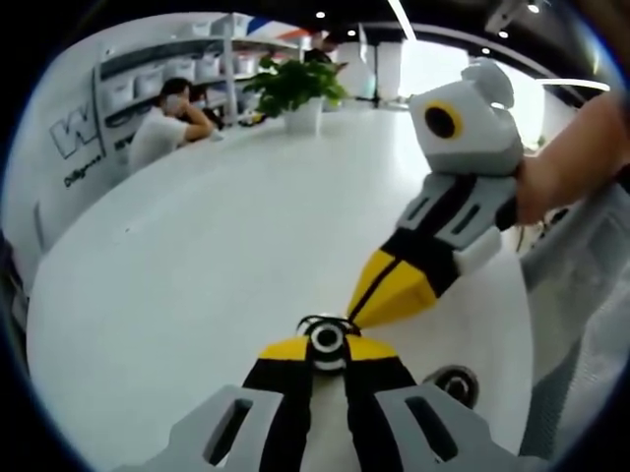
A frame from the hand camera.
depth of the wheel at [327, 334] (cm) = 12.8
